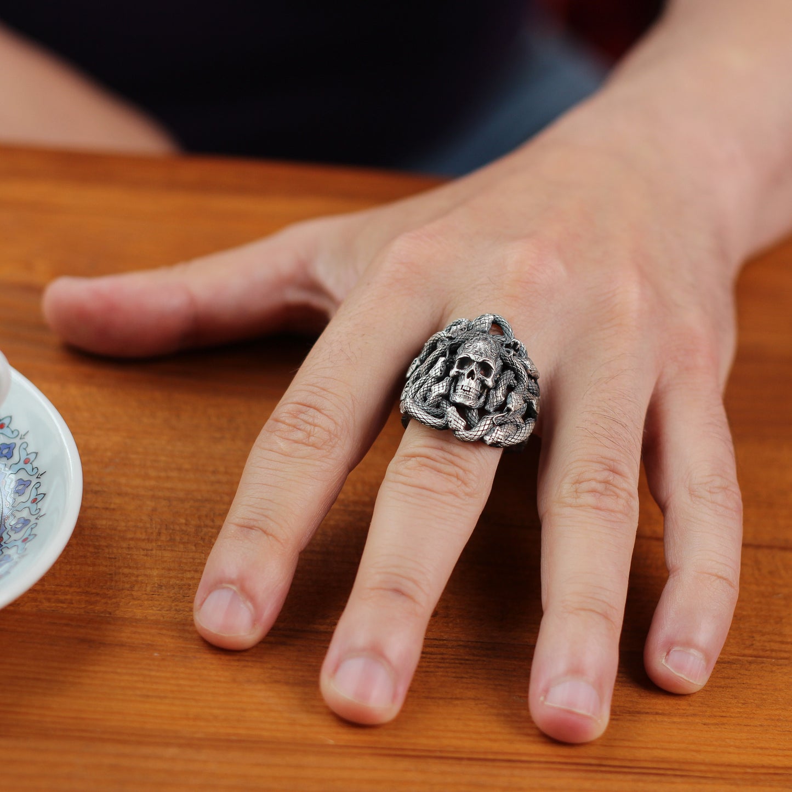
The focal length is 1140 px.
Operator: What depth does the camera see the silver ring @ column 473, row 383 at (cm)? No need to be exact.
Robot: About 22 cm.
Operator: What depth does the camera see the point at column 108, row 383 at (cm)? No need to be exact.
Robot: About 27 cm.
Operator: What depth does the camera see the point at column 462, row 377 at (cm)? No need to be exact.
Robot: About 23 cm.
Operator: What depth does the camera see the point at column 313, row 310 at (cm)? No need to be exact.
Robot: About 29 cm.
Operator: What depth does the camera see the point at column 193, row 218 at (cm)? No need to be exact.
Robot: About 33 cm.
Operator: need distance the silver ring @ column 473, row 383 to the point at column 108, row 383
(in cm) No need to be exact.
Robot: Approximately 9 cm.
